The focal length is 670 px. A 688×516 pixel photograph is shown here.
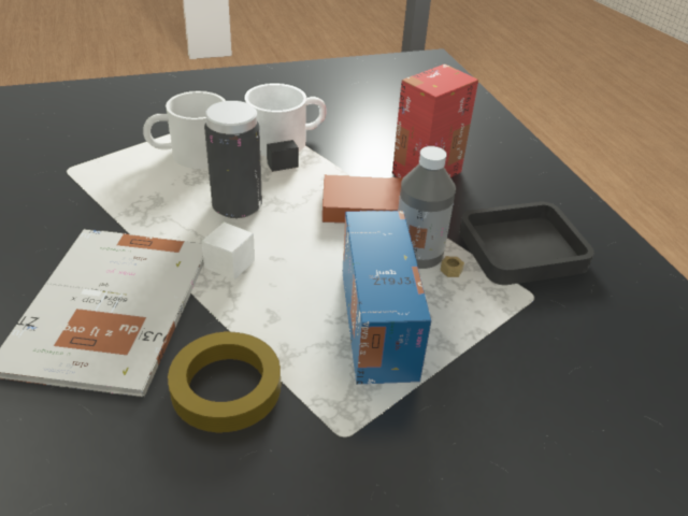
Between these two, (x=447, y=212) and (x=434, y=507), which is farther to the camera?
(x=447, y=212)

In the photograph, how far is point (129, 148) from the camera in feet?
3.405

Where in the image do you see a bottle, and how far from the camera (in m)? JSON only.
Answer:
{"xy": [428, 206], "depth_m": 0.792}

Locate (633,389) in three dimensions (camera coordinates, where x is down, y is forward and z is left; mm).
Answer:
(142, 718, -312)

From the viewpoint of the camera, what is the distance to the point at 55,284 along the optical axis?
30.92 inches

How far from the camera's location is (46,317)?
744 mm

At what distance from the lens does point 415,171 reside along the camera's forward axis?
2.613ft

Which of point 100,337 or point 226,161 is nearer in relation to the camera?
point 100,337

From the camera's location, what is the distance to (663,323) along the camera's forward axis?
0.799m

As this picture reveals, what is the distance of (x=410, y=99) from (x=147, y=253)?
40.5 centimetres

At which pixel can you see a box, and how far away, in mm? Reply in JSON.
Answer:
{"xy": [384, 299], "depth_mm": 671}

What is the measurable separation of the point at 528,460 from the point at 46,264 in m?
0.597

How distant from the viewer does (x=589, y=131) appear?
9.029 ft

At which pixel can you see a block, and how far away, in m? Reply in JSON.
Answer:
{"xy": [282, 155], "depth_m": 0.996}

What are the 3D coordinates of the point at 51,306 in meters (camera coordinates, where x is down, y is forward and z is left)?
(0.054, 0.757, 0.325)

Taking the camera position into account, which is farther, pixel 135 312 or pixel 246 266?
pixel 246 266

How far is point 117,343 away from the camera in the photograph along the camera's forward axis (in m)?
0.720

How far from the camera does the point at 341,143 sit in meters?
1.084

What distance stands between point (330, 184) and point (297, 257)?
139 mm

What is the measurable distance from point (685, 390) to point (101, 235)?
0.709 metres
